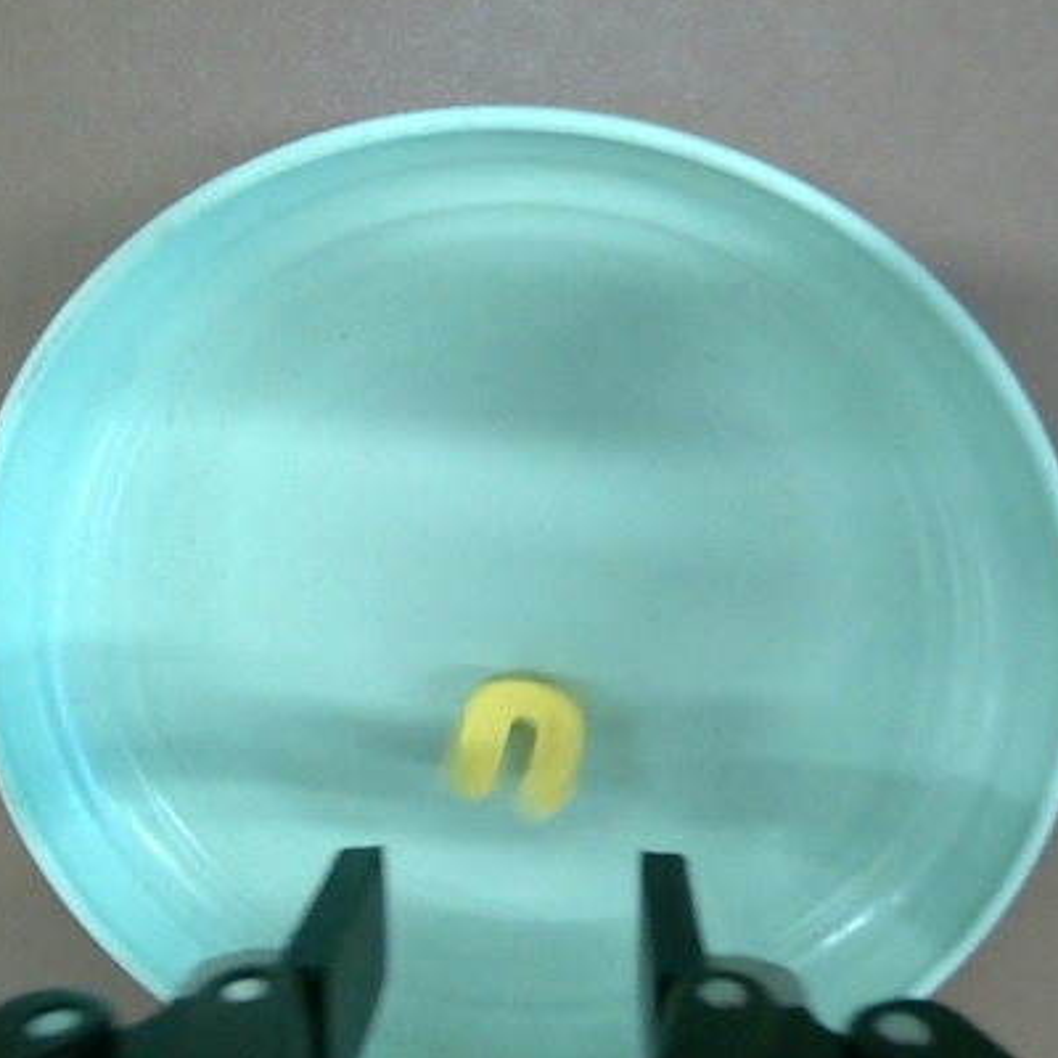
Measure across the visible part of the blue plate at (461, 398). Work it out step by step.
Physical size ≈ 19.3 cm
Edge pixels: (17, 821), (1019, 391)
Size in pixels = √((1019 - 17)² + (821 - 391)²) = 1090 px
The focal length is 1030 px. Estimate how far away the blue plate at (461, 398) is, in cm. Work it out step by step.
Depth = focal length × physical size / size in pixels = 1030 × 19.3 / 1090 = 18.2 cm
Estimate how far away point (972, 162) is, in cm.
17.4
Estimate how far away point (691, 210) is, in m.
0.167
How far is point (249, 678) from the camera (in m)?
0.205
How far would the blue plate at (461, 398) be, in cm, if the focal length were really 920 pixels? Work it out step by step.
Depth = focal length × physical size / size in pixels = 920 × 19.3 / 1090 = 16.3 cm
